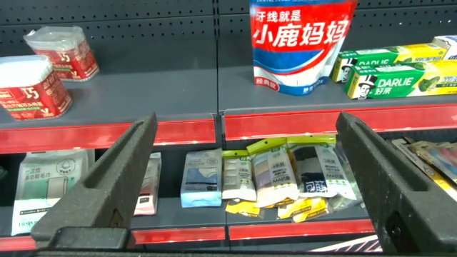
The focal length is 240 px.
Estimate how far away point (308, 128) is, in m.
0.375
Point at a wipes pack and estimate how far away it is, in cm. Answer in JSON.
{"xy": [201, 185], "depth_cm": 71.0}
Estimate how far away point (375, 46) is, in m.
0.537
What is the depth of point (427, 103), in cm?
38.3
